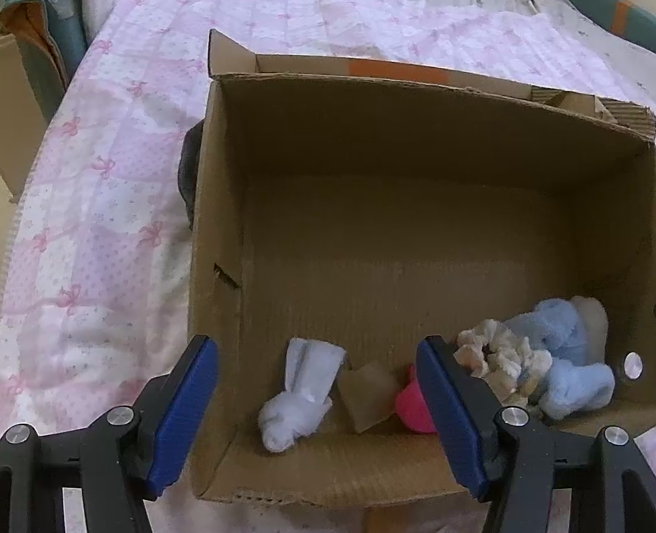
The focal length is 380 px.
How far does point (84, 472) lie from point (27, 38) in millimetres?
463

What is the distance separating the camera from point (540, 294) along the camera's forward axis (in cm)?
25.0

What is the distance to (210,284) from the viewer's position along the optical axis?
15.4 cm

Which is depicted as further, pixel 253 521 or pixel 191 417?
pixel 253 521

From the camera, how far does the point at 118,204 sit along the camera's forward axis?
0.279 meters

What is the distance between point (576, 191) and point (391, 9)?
0.541 m

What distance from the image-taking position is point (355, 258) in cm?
24.3

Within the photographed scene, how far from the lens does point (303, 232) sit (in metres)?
0.244

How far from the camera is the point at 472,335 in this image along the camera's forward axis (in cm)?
21.8

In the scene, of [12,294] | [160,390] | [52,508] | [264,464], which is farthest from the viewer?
[12,294]

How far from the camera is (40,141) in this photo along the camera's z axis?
59.8 centimetres

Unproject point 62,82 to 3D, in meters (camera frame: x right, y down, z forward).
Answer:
(-0.323, -0.218, 0.334)

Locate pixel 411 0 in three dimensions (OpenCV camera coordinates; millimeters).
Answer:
(192, -586, 670)

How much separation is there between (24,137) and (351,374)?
0.824m

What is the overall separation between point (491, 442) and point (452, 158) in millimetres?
192

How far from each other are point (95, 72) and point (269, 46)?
27.1cm

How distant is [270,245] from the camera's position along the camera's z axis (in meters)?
0.240

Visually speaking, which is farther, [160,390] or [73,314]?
[73,314]

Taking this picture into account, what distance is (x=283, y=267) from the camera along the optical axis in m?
0.238

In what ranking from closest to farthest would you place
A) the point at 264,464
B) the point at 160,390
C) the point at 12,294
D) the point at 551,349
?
1. the point at 160,390
2. the point at 264,464
3. the point at 551,349
4. the point at 12,294

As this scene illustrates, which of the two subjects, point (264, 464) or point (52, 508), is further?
point (264, 464)

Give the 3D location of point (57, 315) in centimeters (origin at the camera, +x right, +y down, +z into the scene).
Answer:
(-19.4, 3.9, 21.9)

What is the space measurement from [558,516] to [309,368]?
201 millimetres
